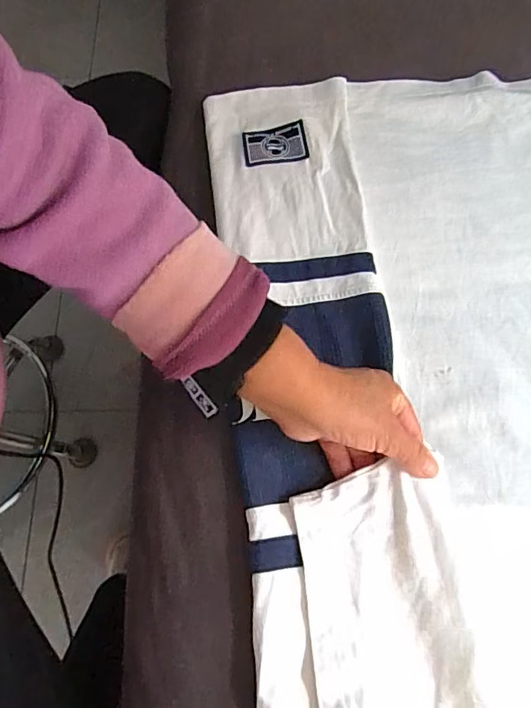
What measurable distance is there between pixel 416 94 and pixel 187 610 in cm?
51.2

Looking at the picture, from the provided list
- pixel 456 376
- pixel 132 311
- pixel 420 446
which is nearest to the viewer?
pixel 132 311

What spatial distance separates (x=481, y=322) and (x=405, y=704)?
274mm

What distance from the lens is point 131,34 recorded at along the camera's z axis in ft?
4.06

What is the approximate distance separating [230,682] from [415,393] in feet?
0.79

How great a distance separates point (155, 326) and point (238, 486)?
15.9 centimetres

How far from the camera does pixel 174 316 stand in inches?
10.95

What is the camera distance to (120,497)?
840 mm

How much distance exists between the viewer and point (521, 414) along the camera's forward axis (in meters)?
0.40

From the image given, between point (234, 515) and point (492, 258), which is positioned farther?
point (492, 258)

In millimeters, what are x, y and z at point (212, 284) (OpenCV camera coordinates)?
(-32, -42, 284)

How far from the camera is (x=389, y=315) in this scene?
41.6 centimetres

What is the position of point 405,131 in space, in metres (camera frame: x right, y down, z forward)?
(0.140, -0.225, 0.476)

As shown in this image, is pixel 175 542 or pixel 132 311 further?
pixel 175 542

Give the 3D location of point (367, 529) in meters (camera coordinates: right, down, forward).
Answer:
(0.072, 0.122, 0.372)

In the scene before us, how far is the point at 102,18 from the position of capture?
121.4 cm

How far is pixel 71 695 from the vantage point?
16.44 inches

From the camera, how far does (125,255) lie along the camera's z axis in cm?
26.2

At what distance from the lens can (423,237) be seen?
443 mm

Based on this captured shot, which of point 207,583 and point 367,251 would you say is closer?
point 207,583

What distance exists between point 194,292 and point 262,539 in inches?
7.53

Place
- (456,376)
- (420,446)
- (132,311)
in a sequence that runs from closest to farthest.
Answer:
(132,311) → (420,446) → (456,376)

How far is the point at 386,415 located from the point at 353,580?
4.68 inches
